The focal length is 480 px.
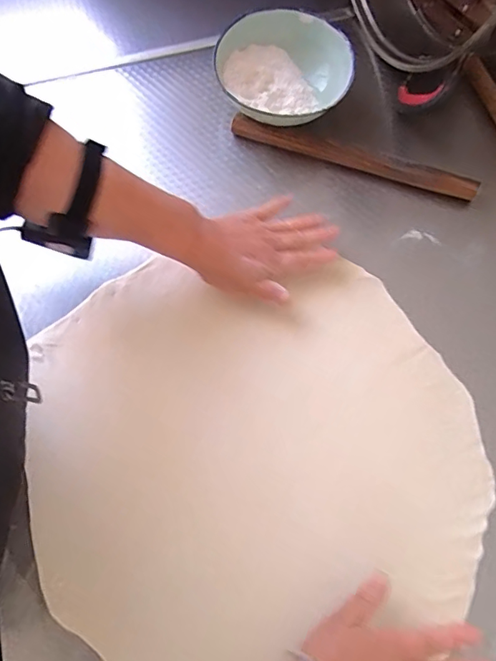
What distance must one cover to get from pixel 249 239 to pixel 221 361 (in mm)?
133

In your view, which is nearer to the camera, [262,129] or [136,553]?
[136,553]

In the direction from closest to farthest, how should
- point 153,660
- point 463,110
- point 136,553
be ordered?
1. point 153,660
2. point 136,553
3. point 463,110

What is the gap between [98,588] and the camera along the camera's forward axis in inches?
17.42

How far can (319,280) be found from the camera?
19.76 inches

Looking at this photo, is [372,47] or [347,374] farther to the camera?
[372,47]

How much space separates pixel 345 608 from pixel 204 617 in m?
0.13

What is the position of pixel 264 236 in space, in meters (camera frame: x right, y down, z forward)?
(0.017, -0.096, 0.485)

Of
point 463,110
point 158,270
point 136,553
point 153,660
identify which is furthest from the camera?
point 463,110

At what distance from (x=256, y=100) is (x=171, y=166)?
0.13 m

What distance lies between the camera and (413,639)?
1.277 ft

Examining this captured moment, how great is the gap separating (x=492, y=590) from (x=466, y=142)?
1.556 feet

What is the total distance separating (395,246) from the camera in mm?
536

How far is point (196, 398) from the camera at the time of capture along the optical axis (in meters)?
0.51

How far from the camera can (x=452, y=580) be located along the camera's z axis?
0.44m

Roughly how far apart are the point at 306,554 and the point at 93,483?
21.6cm

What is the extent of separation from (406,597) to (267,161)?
1.518 feet

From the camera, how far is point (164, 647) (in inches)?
16.78

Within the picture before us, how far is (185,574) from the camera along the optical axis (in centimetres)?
46.2

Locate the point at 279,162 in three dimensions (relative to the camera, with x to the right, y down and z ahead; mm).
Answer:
(37, -198, 556)

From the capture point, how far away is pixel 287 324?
504 mm

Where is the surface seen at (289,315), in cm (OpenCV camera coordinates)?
(4.2, -1.6, 50.3)

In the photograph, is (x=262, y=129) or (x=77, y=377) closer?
(x=77, y=377)
